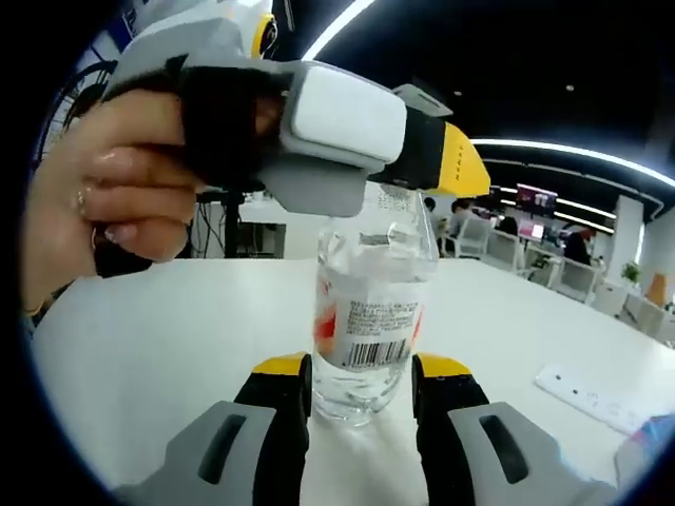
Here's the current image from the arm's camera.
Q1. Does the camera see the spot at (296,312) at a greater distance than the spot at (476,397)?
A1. Yes.

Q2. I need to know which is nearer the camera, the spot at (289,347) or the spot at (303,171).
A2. spot at (303,171)

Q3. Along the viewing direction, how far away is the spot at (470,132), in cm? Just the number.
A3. 350.3

